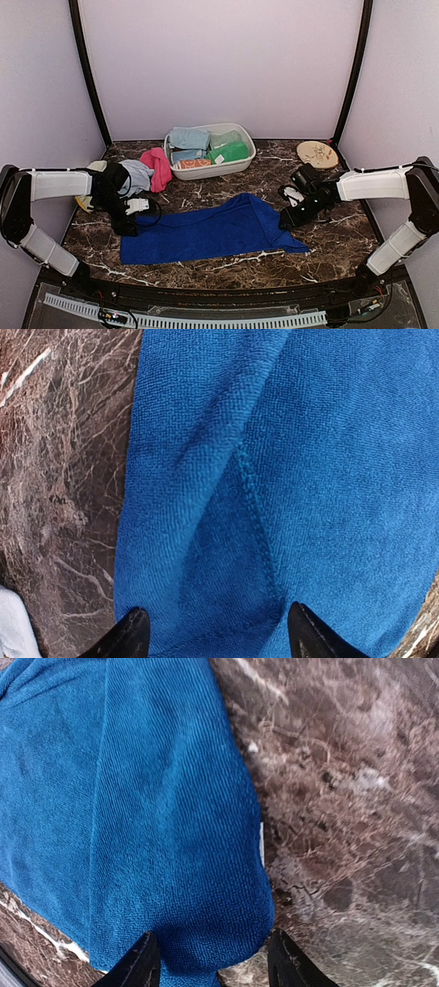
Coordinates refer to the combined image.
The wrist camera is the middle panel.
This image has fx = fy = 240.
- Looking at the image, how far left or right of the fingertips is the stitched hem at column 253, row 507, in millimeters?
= right: 13
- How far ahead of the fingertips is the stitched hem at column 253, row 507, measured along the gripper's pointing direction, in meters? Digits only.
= 0.019
